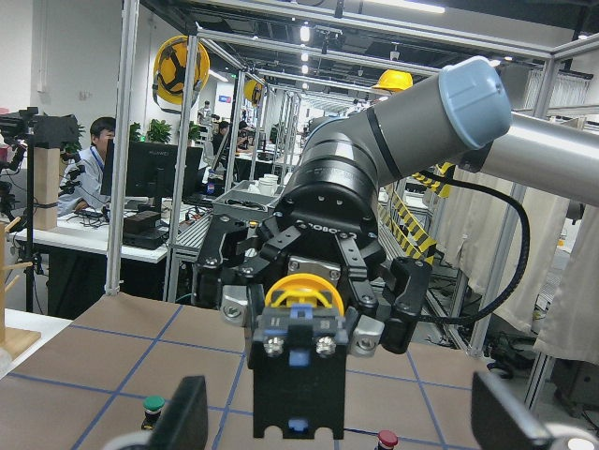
- In the actual world, point (x=97, y=356) is how far from point (x=218, y=415)? Measure in feet.
= 1.2
- Now determine: point (x=88, y=178) or point (x=218, y=415), which is farther from the camera?
= point (x=88, y=178)
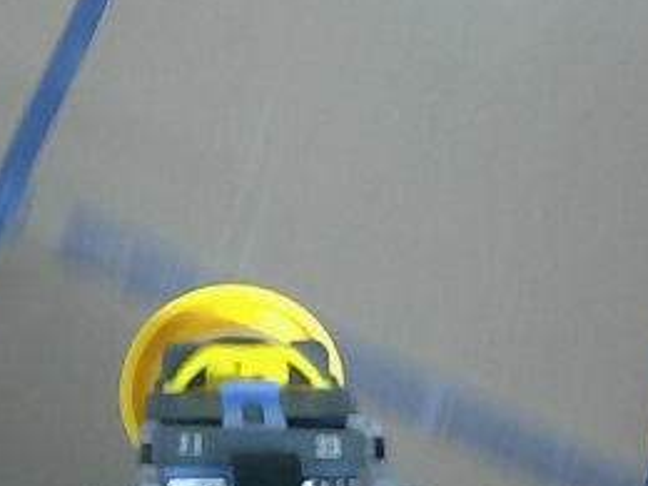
- In the actual world, point (x=422, y=272) is how far from point (x=641, y=51)? Measure in feet.
= 0.4
- Now determine: point (x=414, y=41) or point (x=257, y=422), which is farther from the camera?
= point (x=414, y=41)
